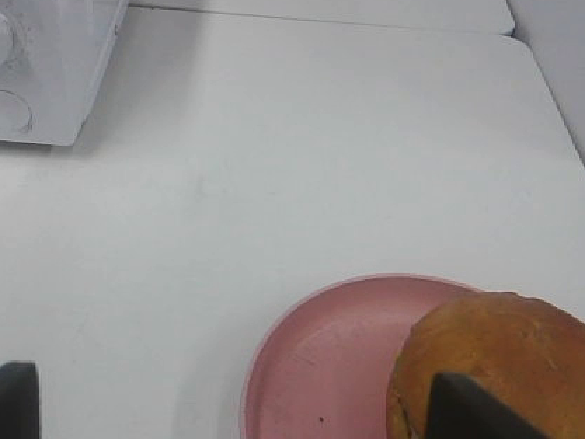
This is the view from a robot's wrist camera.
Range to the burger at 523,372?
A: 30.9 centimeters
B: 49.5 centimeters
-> A
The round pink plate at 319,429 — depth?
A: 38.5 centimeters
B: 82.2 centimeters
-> A
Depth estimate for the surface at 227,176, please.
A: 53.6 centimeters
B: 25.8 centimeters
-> A
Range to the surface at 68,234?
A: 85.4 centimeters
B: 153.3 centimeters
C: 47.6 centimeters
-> C
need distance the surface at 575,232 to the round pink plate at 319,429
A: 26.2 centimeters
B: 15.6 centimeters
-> A
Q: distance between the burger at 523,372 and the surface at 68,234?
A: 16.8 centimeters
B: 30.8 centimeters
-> B
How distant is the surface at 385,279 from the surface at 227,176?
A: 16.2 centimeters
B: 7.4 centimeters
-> A
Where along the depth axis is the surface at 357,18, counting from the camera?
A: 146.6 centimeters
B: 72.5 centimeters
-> B
